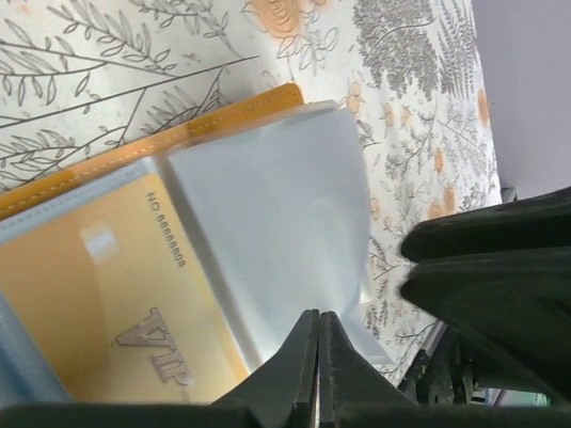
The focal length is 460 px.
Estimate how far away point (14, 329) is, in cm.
10.4
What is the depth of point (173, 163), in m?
0.14
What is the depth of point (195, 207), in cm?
14.3
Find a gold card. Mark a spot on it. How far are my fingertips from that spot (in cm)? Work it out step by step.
Where the fingertips would meet: at (320, 319), depth ≈ 14.9 cm
Gold card: at (99, 278), depth ≈ 12.0 cm
Ahead = object depth - fingertip depth = 12.0 - 14.9 = -2.9 cm
Right of the fingertips ≈ -5.8 cm
Down from the fingertips ≈ -1.4 cm
Total distance = √(ahead² + right² + down²) = √((-2.9)² + (-5.8)² + (-1.4)²) = 6.6 cm
